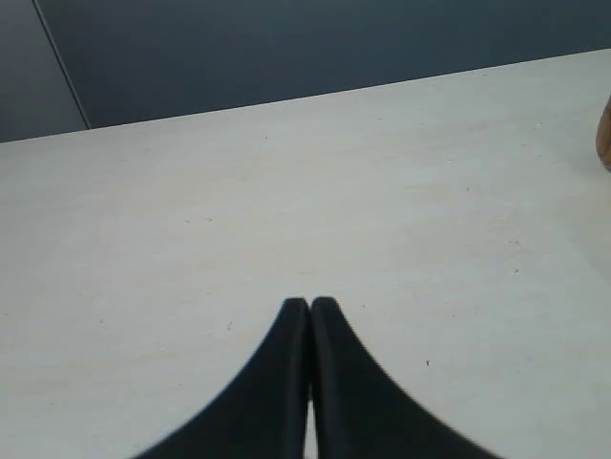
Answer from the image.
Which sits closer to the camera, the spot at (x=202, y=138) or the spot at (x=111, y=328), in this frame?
the spot at (x=111, y=328)
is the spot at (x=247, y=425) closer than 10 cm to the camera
yes
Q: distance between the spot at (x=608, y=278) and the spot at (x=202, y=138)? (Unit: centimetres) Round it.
47 cm
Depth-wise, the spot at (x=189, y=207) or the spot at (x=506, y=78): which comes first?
the spot at (x=189, y=207)
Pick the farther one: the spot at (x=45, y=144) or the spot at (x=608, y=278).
the spot at (x=45, y=144)
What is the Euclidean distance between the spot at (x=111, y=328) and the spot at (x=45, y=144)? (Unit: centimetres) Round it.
40 cm
